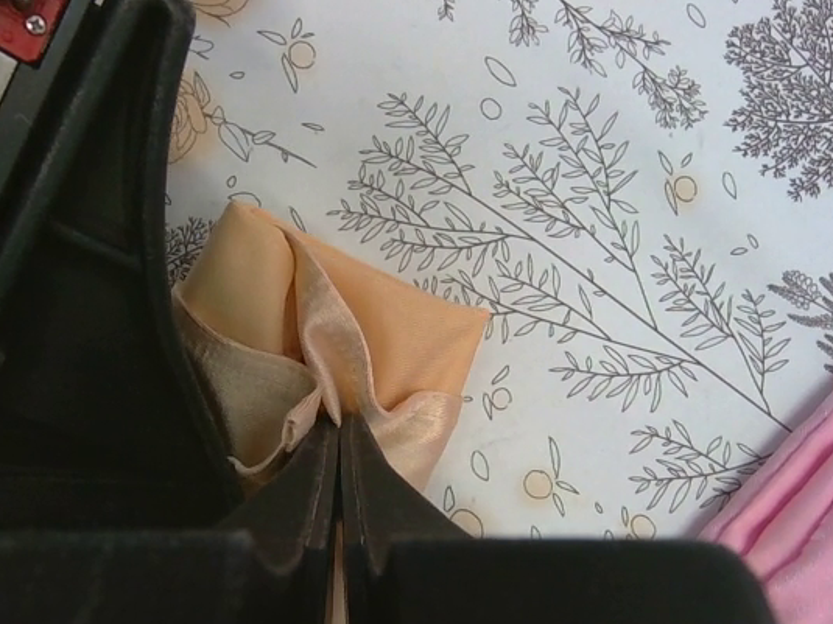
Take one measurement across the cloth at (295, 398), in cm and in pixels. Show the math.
Real size ≈ 5.6 cm
Edge pixels: (258, 482), (357, 262)
Apparent size = √((357 - 258)² + (482 - 262)²) = 241 px
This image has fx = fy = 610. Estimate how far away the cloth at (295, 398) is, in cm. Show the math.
Depth = focal length × real size / apparent size = 610 × 5.6 / 241 = 14.2 cm
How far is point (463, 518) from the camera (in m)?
0.170
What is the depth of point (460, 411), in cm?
17.0
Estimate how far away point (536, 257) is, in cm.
17.4
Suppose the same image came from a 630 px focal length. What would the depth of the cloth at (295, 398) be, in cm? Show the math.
Depth = focal length × real size / apparent size = 630 × 5.6 / 241 = 14.6 cm
